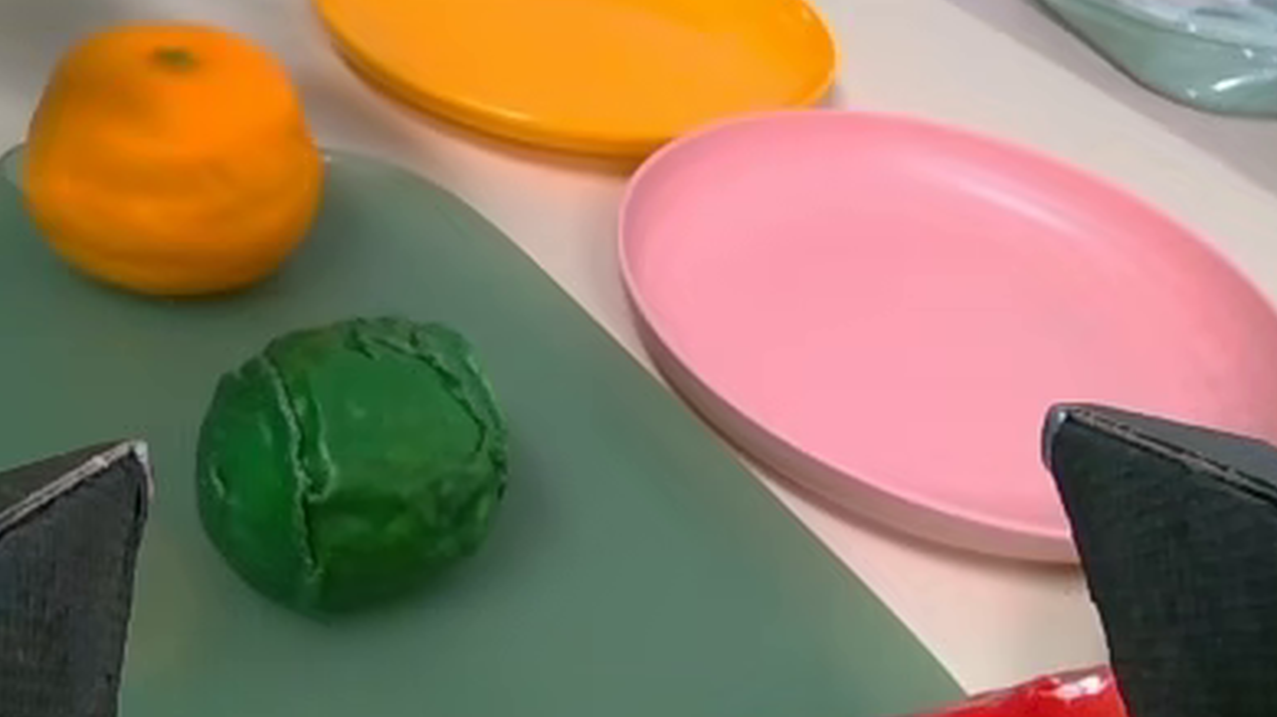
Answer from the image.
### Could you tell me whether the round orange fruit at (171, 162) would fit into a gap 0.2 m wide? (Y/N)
Y

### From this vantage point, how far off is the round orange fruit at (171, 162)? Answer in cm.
30.5 cm from the camera.

